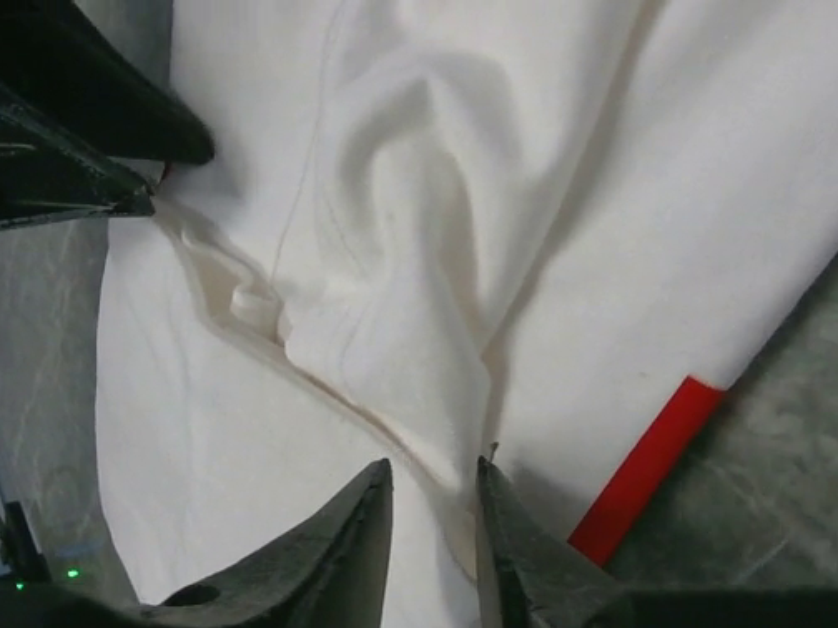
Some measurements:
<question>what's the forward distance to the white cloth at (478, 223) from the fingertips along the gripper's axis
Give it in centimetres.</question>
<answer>3.7</answer>
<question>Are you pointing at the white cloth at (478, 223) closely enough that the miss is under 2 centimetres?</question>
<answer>No</answer>
